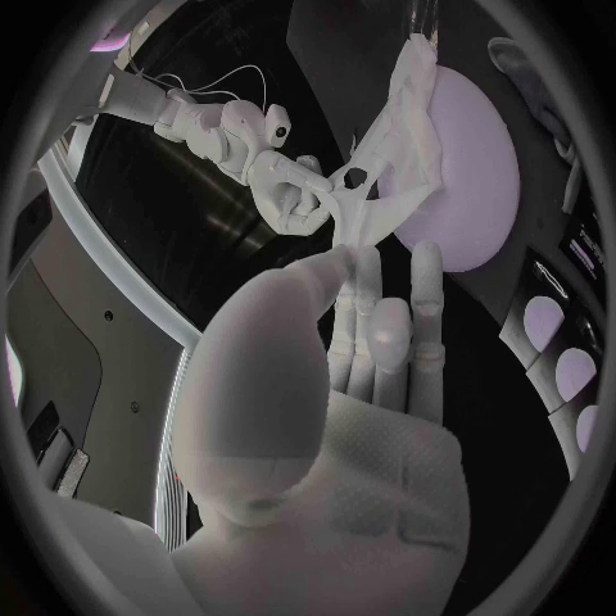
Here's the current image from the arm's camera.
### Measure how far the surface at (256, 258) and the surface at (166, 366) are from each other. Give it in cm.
about 103.1cm

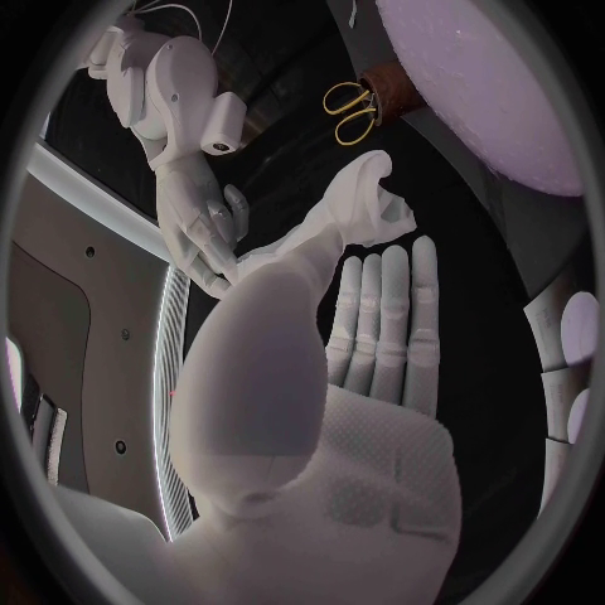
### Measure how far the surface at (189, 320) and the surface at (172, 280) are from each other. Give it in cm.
about 35.2cm

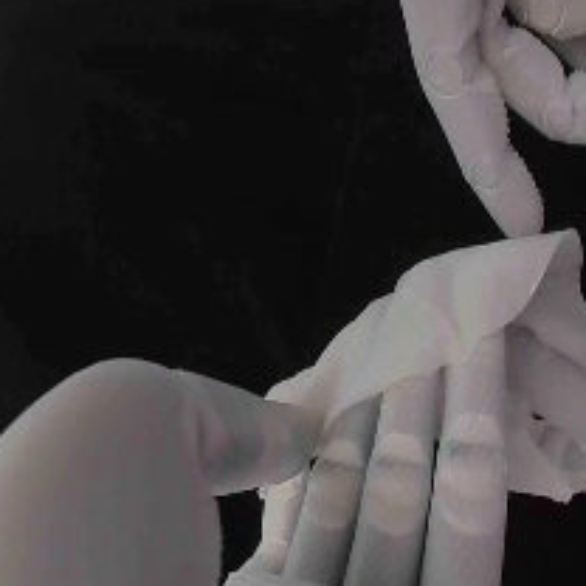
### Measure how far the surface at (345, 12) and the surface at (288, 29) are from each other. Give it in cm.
about 10.0cm

